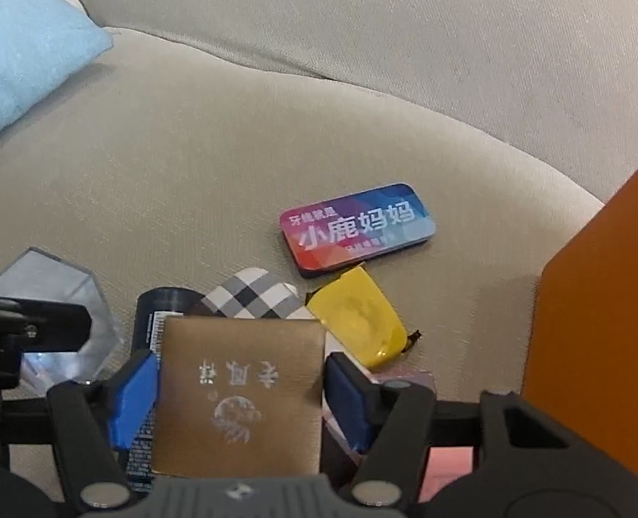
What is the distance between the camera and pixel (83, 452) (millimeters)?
roughly 62 millimeters
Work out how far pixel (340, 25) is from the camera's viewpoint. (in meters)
roughly 0.379 meters
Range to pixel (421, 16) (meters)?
roughly 0.348 meters
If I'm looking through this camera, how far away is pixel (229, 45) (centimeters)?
roughly 43.0 centimeters
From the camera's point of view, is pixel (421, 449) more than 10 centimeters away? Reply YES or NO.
NO
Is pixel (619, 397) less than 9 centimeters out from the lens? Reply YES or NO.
NO
